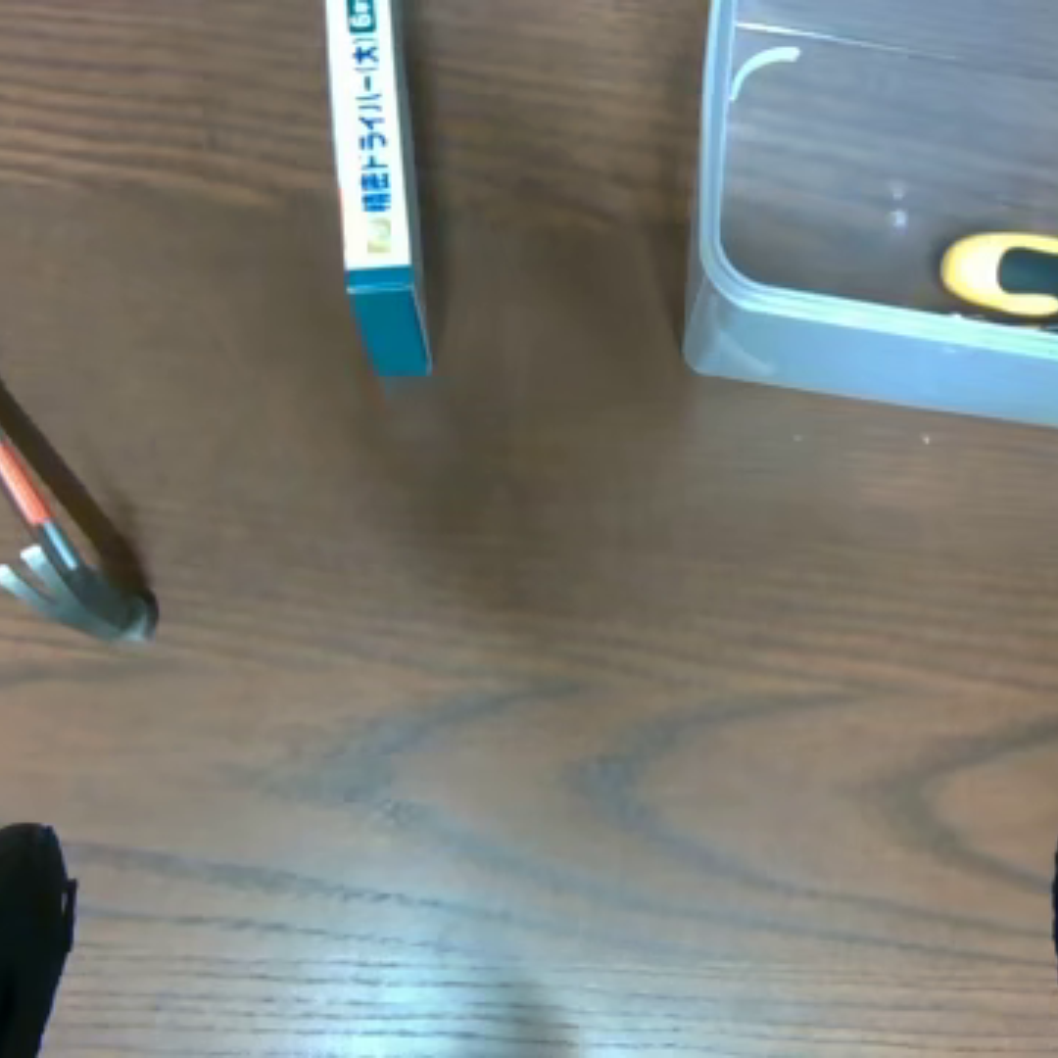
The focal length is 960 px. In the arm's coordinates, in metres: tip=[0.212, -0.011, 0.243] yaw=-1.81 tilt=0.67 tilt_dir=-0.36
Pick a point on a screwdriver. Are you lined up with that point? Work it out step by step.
Screwdriver: pixel (1021, 274)
Going straight down, the gripper lands at: (514, 767)
Gap right in the picture ≈ 0.185 m
Gap up in the picture ≈ 0.184 m
Picture right, in the arm's axes = (cos(yaw), sin(yaw)) = (cos(-1.81), sin(-1.81)) = (-0.237, -0.972)
Picture up, in the arm's axes = (-sin(yaw), cos(yaw)) = (0.972, -0.237)
Move = gap right * picture right + gap up * picture up = 0.185 * (-0.237, -0.972) + 0.184 * (0.972, -0.237) = (0.135, -0.223) m
New position = tip + move = (0.212, -0.011) + (0.135, -0.223) = (0.347, -0.234) m
Distance to move = sqrt(0.135^2 + (-0.223)^2) = 0.261 m
Lined up (within 0.02 m)? 0.261 >= 0.02, so no
